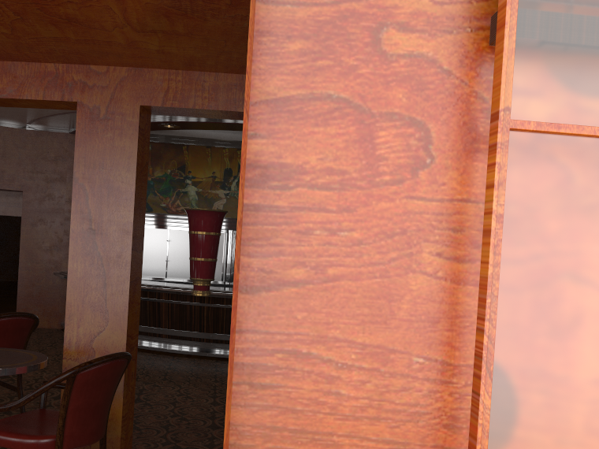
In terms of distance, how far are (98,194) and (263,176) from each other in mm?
2664

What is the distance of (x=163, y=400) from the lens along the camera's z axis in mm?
5755

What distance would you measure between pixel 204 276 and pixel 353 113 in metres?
4.83

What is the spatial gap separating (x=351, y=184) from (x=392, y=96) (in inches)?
7.1

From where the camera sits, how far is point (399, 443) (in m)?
1.30

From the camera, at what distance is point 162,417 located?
17.0 ft

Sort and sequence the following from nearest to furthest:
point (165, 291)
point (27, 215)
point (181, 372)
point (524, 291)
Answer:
point (524, 291) → point (181, 372) → point (165, 291) → point (27, 215)

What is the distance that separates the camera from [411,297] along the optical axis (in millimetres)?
1312

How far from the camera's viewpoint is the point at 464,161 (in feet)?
4.35

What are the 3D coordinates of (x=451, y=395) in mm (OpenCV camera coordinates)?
(288, 325, 1312)

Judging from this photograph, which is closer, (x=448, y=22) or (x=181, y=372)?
(x=448, y=22)

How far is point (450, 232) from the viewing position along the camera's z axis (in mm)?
1321

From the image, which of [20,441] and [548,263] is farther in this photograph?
[20,441]

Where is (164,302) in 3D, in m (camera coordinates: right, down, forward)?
(-2.06, 1.18, 10.60)

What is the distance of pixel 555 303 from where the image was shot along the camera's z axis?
123cm

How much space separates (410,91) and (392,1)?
17cm

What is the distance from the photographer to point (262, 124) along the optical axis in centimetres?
130

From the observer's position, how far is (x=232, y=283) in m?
13.2

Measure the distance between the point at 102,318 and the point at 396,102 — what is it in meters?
2.82

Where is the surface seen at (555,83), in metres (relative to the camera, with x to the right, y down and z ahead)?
(0.45, -0.25, 1.24)

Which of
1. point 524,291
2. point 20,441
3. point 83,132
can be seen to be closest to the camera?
point 524,291

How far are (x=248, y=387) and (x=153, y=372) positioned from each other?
808 centimetres

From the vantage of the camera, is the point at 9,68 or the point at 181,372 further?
the point at 181,372
